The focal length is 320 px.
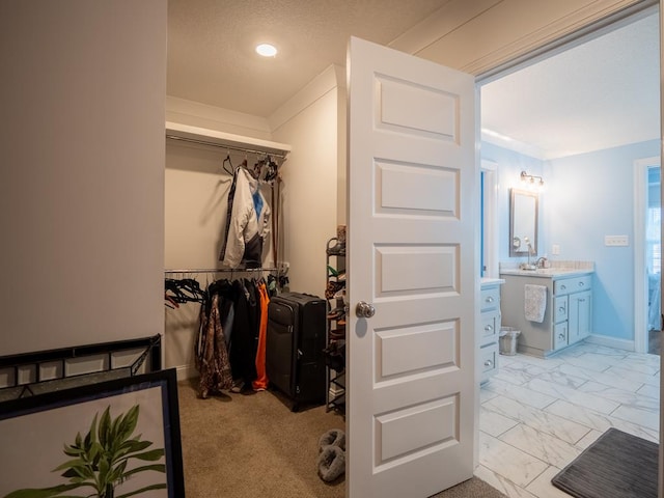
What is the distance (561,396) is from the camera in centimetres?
268

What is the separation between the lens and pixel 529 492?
161 cm

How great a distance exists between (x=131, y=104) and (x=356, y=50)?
886mm

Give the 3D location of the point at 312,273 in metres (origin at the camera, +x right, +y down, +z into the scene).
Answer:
(-0.17, 0.21, 2.77)

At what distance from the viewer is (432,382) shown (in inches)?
59.8

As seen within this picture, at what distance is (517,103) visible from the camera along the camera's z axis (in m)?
2.92

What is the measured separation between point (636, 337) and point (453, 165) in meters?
3.99

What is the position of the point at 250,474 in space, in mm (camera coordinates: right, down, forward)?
(-431, 1195, 1704)

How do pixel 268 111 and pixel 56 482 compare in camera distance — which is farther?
pixel 268 111

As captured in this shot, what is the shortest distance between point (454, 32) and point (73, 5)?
171 centimetres

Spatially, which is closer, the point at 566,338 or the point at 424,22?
the point at 424,22

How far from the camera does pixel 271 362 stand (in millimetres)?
2631

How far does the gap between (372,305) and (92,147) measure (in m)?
1.16

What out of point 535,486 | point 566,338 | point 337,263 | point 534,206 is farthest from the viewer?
point 534,206

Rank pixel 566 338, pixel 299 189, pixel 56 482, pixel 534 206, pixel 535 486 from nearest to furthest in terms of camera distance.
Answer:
pixel 56 482
pixel 535 486
pixel 299 189
pixel 566 338
pixel 534 206

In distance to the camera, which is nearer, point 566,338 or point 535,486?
point 535,486

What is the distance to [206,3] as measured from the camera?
1.75 m

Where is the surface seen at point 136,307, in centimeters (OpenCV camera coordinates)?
(-68, 20, 111)

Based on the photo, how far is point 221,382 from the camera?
102 inches

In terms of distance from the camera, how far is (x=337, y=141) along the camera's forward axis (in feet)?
7.97

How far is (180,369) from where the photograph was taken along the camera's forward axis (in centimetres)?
292

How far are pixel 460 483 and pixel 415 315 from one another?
937 mm

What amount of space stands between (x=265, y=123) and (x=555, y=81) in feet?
8.58
